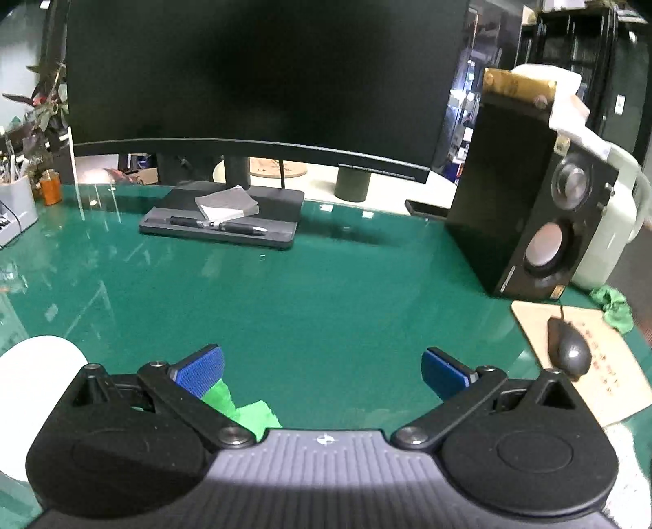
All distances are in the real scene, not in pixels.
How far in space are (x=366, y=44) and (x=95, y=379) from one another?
1.160 ft

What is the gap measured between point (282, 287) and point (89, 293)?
0.719ft

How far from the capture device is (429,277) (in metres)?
0.369

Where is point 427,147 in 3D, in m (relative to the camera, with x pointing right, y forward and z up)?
(0.122, 0.320, 0.152)

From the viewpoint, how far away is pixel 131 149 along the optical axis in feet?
1.088

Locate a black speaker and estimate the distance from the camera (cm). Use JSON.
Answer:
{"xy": [538, 204], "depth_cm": 27.1}

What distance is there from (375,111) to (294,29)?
0.432 ft

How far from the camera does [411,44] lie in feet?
0.808

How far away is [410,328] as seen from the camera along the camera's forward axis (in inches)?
11.48

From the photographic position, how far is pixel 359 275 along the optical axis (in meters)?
0.352

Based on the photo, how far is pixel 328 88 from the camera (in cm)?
28.8

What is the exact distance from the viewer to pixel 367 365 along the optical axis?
0.819 ft

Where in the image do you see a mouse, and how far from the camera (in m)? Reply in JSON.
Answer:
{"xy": [571, 354], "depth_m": 0.245}

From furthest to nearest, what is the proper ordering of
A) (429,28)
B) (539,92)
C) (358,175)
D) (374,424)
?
(358,175)
(539,92)
(429,28)
(374,424)

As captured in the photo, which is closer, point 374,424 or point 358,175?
point 374,424

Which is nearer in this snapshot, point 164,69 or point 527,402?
point 527,402

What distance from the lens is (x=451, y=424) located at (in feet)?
0.199

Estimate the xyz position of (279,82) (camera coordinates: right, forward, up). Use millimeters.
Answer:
(-49, 286, 217)

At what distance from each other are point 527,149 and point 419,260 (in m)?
0.208
